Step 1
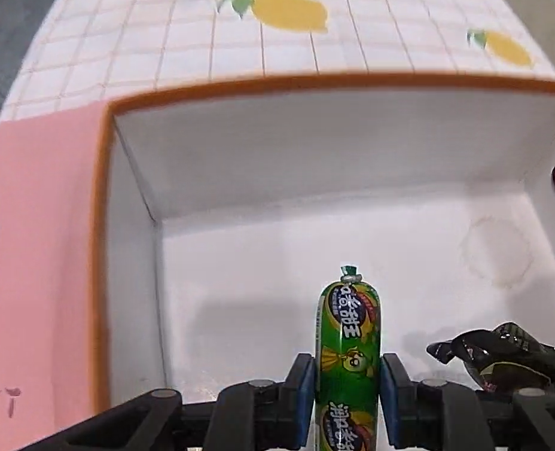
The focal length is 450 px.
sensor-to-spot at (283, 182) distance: 0.292 meters
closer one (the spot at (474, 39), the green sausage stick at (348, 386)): The green sausage stick at (348, 386)
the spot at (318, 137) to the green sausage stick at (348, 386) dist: 0.160 meters
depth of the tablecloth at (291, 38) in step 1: 0.418 meters
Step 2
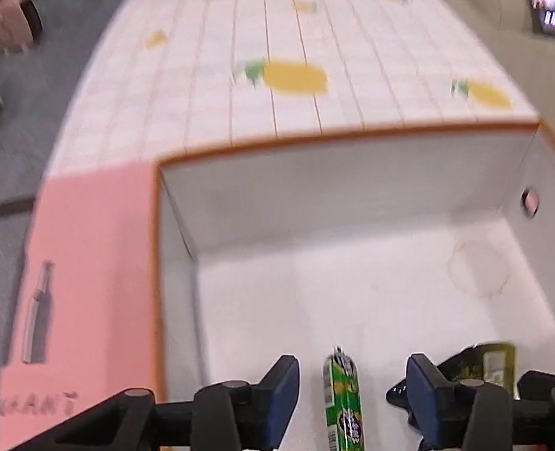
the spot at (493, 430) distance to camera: 0.072 meters
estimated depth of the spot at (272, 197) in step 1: 0.305 meters
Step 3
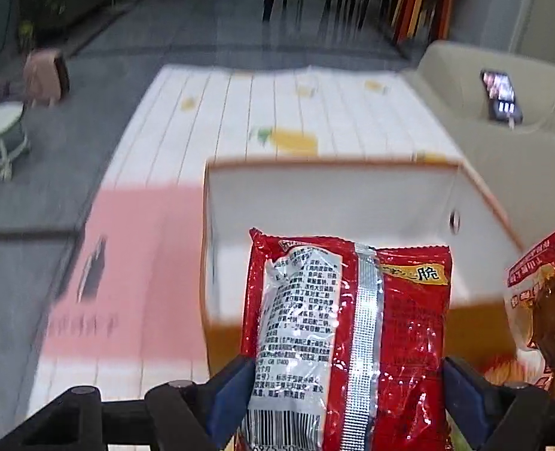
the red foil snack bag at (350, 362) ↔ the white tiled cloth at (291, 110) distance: 0.750 meters
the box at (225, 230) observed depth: 0.521 meters
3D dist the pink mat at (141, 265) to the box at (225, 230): 0.107 meters
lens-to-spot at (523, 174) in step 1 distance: 0.312 meters
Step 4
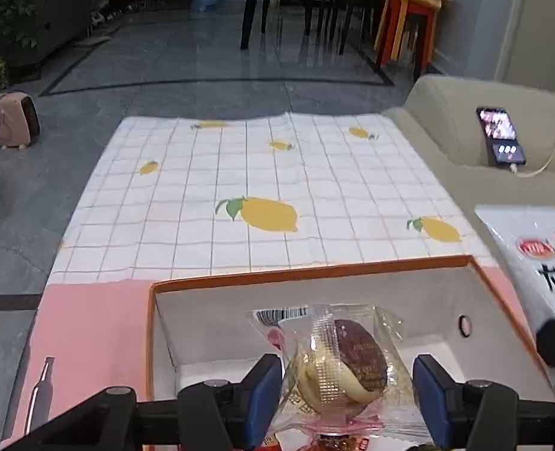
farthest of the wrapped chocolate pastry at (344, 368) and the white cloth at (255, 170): The white cloth
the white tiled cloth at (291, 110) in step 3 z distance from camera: 0.837 meters
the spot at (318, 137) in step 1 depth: 0.257 meters
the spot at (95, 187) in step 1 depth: 0.186 meters
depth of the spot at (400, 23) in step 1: 0.441 meters
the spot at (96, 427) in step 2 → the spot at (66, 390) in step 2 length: 0.271 meters
